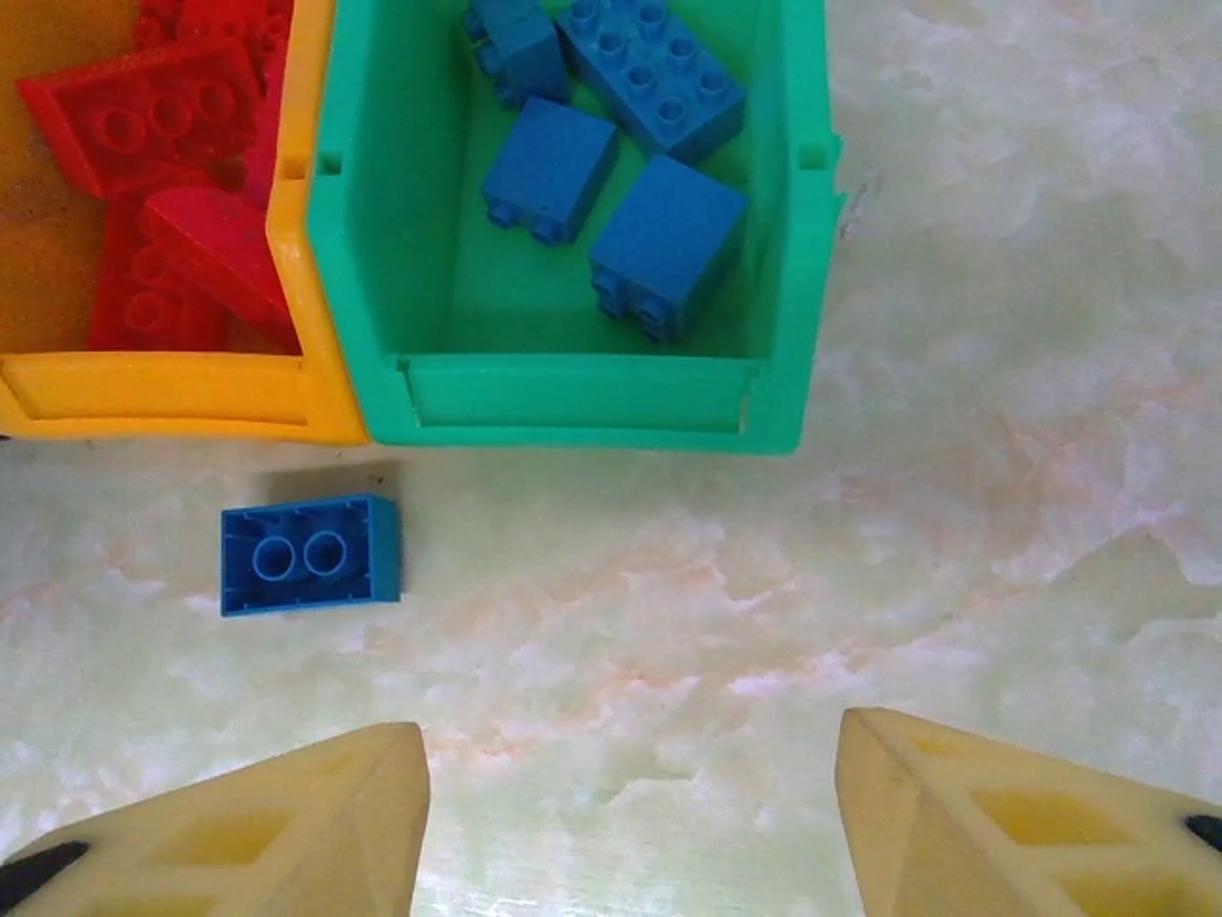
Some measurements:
From this photo, how wide is the blue brick at [319, 553]? In m, please. 0.031
How far does the blue brick at [319, 553] extend at its longest? In m, please. 0.051
Find the distance between the blue brick at [319, 553] and the camera. In m, please. 0.222
